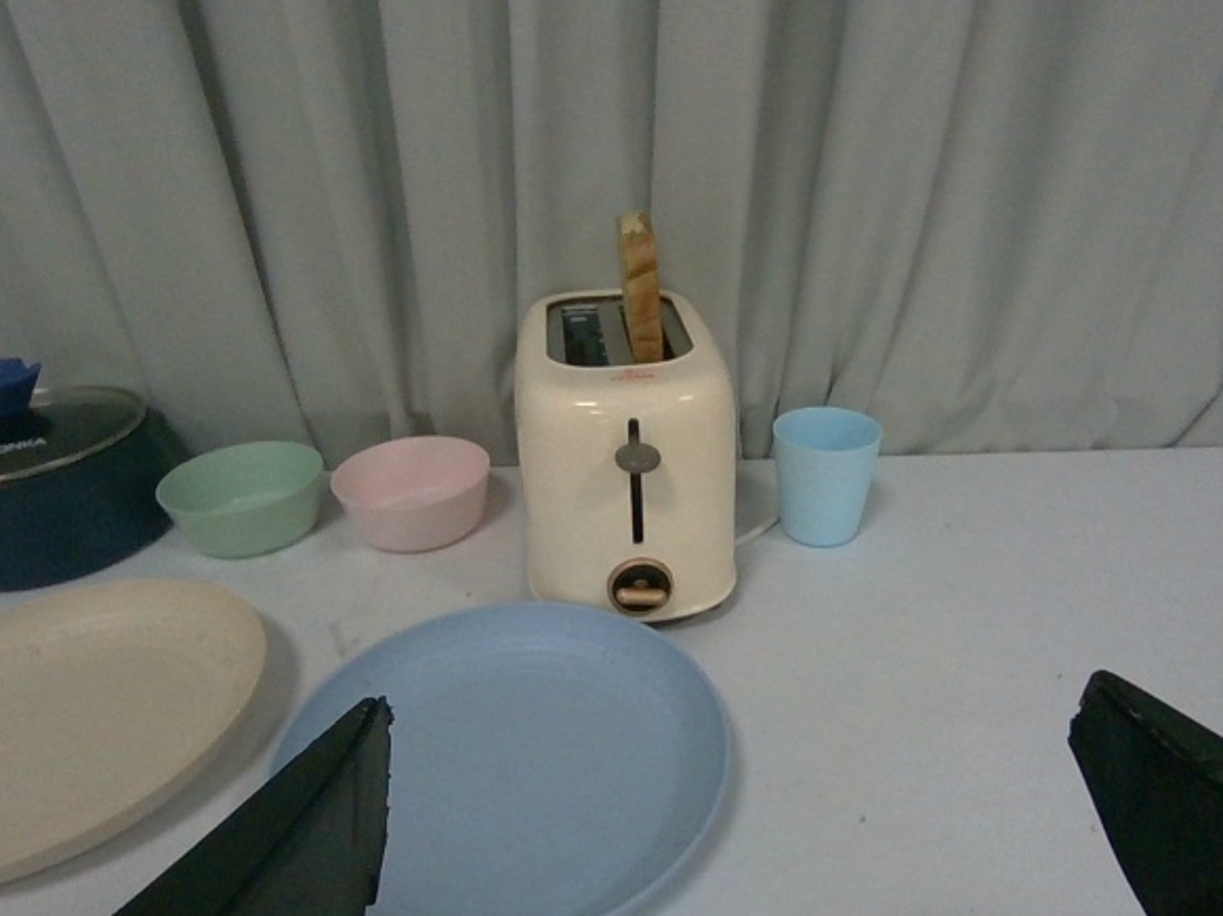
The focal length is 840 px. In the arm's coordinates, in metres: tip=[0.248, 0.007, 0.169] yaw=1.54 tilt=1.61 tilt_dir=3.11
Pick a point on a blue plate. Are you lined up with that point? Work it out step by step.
Blue plate: at (515, 767)
Spot straight below the gripper: below the image
Offset right in the image: about -0.077 m
Offset up in the image: about 0.243 m
Image right, in the arm's axes = (cos(yaw), sin(yaw)) = (cos(1.54), sin(1.54)) = (0.031, 1.000)
Image up, in the arm's axes = (-sin(yaw), cos(yaw)) = (-1.000, 0.031)
Move = offset right * image right + offset up * image up = -0.077 * (0.031, 1.000) + 0.243 * (-1.000, 0.031) = (-0.245, -0.069) m
Target = tip + move = (0.248, 0.007) + (-0.245, -0.069) = (0.003, -0.062) m
Length of the move = sqrt((-0.245)^2 + (-0.069)^2) = 0.255 m
Lined up (within 0.02 m)? 0.255 >= 0.02, so no
